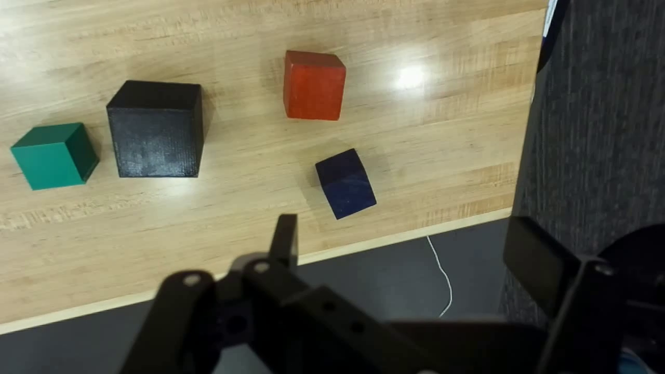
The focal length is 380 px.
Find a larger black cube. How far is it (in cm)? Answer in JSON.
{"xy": [156, 135], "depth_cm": 31.6}
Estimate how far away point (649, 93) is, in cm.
177.5
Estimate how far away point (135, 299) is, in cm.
50.3
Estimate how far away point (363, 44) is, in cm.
37.8
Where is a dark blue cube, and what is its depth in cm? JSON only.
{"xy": [346, 184], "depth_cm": 40.9}
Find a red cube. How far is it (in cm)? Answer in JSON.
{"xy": [315, 85], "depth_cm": 33.8}
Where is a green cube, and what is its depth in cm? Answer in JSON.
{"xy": [54, 156], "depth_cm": 33.6}
